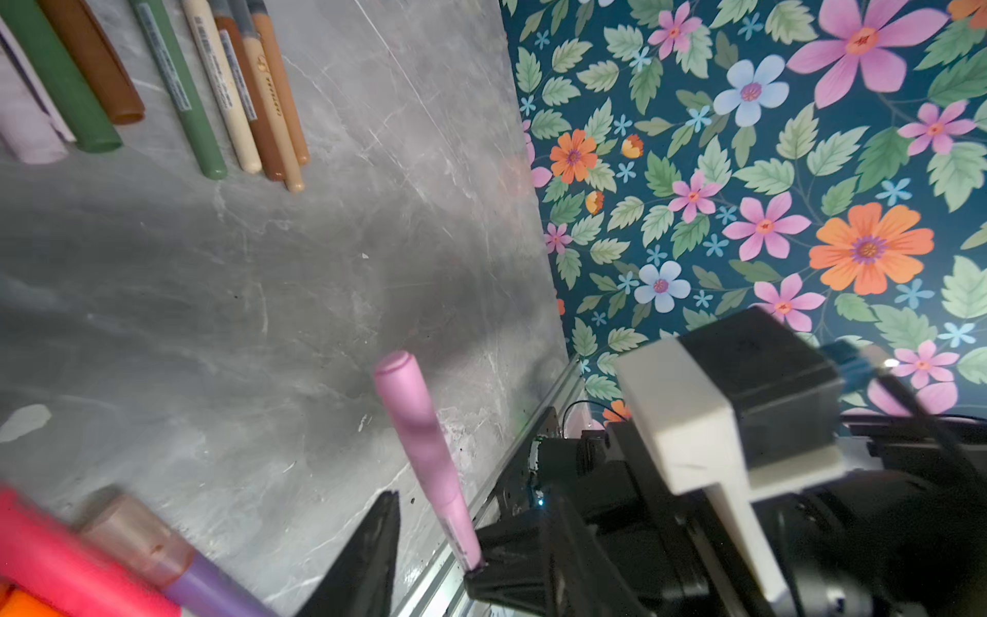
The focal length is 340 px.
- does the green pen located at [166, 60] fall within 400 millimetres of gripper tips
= yes
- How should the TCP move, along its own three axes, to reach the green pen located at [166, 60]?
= left 143 millimetres, up 115 millimetres, forward 137 millimetres
